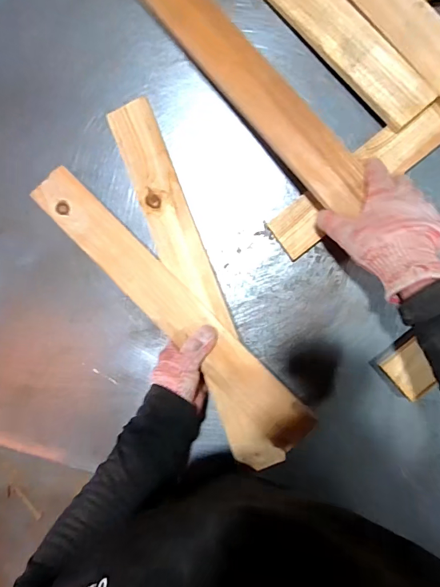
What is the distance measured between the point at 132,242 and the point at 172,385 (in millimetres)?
191

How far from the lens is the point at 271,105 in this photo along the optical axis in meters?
0.439

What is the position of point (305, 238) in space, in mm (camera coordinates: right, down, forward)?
(110, -71, 486)

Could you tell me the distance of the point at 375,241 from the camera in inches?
14.85

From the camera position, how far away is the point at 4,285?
1.778 ft

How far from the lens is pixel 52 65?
52.2cm

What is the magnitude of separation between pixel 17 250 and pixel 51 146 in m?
0.155

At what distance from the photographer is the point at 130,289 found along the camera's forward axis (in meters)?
0.484

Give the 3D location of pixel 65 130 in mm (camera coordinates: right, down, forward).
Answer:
(-215, -227, 524)

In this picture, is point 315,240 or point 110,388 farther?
point 110,388

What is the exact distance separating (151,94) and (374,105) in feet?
0.951

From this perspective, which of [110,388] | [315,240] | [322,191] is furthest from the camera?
[110,388]

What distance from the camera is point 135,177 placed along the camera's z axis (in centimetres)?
49.3

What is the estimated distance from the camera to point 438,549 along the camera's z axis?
506mm

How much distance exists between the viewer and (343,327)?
0.504 metres

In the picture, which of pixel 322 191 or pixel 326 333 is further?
pixel 326 333

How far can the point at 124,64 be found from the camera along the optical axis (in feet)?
1.702

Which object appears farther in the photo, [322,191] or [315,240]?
[315,240]

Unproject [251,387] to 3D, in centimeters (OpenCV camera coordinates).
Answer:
(3.8, 11.5, 46.1)

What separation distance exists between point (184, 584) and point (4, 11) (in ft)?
2.236

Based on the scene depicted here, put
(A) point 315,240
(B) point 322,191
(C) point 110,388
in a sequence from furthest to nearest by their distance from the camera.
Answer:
(C) point 110,388, (A) point 315,240, (B) point 322,191

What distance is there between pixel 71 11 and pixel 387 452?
73.6 cm

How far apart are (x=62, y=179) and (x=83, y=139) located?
0.076 m
